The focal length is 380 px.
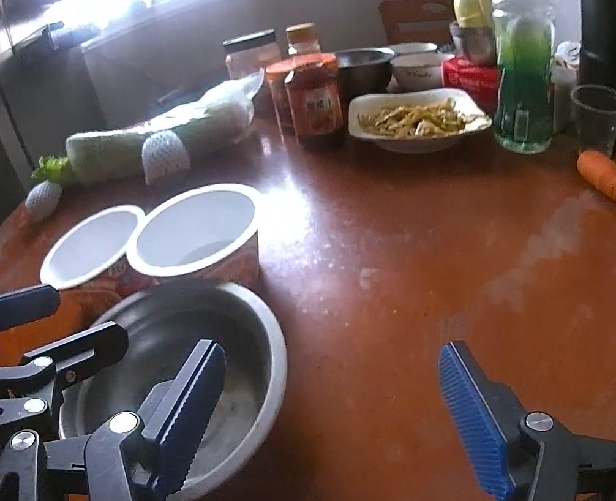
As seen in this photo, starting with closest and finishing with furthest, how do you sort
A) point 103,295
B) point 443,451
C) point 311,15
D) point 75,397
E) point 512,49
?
point 443,451
point 75,397
point 103,295
point 512,49
point 311,15

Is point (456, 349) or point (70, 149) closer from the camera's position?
point (456, 349)

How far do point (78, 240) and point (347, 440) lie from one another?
0.965 ft

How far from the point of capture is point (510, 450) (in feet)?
0.213

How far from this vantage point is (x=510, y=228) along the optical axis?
275 mm

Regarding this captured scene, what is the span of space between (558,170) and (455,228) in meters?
0.158

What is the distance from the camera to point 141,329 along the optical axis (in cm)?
22.8

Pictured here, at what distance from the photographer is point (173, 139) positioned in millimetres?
427

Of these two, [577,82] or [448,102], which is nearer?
[577,82]

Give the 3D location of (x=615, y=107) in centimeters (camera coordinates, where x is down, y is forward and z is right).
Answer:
(-15.1, 27.7, 31.7)

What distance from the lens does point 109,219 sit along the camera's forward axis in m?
0.322

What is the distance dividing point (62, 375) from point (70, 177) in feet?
1.656

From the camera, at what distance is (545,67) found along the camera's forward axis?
29.6 cm

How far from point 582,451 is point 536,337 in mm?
152

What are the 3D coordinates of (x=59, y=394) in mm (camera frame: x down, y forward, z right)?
(52, 110, -92)

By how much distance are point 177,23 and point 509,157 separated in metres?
1.348

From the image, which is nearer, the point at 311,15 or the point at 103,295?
the point at 103,295

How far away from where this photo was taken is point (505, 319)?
211mm

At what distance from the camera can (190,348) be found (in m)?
0.231

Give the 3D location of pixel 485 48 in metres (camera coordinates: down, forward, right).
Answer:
(-0.259, 0.395, 0.223)

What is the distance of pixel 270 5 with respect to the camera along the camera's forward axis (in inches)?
47.49

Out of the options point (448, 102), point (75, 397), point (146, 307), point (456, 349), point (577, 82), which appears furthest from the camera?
point (448, 102)

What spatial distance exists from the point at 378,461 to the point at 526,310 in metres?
0.133
